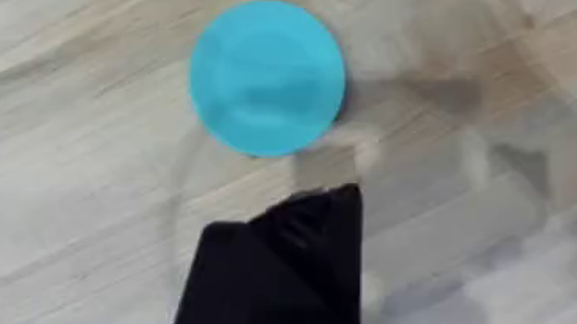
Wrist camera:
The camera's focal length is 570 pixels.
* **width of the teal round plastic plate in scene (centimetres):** 11.4
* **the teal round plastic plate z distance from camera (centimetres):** 42.3
